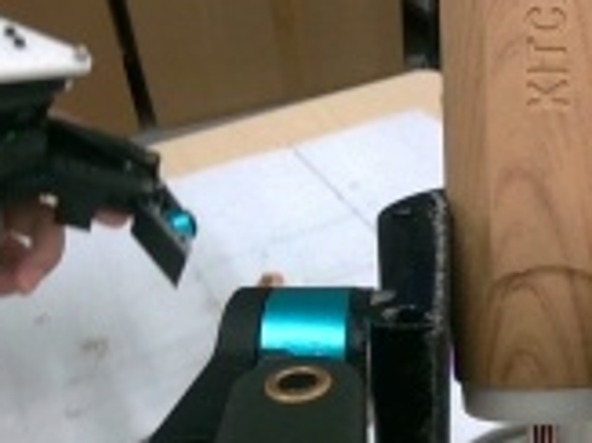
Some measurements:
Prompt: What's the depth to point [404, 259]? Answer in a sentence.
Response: The z-distance from the camera to point [404, 259] is 0.086m.

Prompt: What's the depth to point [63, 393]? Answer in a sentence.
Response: The z-distance from the camera to point [63, 393] is 0.496m.

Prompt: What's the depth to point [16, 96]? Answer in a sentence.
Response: The z-distance from the camera to point [16, 96] is 0.376m.

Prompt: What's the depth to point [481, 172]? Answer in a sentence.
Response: The z-distance from the camera to point [481, 172] is 0.089m.

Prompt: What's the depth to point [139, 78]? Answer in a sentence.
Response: The z-distance from the camera to point [139, 78] is 2.236m.

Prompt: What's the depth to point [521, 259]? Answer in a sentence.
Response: The z-distance from the camera to point [521, 259] is 0.086m.

